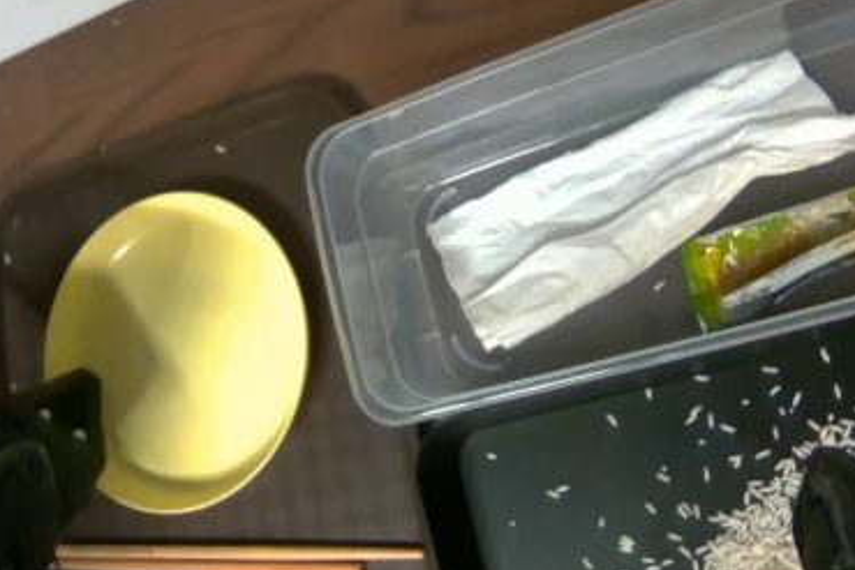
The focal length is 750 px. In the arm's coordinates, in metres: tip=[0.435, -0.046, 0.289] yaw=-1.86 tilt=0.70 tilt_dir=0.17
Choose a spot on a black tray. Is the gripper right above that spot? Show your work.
Black tray: pixel (518, 536)
Where the gripper would land: (626, 416)
Offset right in the image ≈ -0.054 m
Offset up in the image ≈ -0.060 m
Image right, in the arm's axes = (cos(yaw), sin(yaw)) = (cos(-1.86), sin(-1.86)) = (-0.285, -0.958)
Image up, in the arm's axes = (-sin(yaw), cos(yaw)) = (0.958, -0.285)
Move = offset right · image right + offset up · image up = -0.054 · (-0.285, -0.958) + (-0.060) · (0.958, -0.285) = (-0.042, 0.069) m
Target = tip + move = (0.435, -0.046) + (-0.042, 0.069) = (0.393, 0.023) m
Length of the move = √((-0.042)² + 0.069²) = 0.081 m
Lined up (within 0.02 m)? 0.081 ≥ 0.02, so no
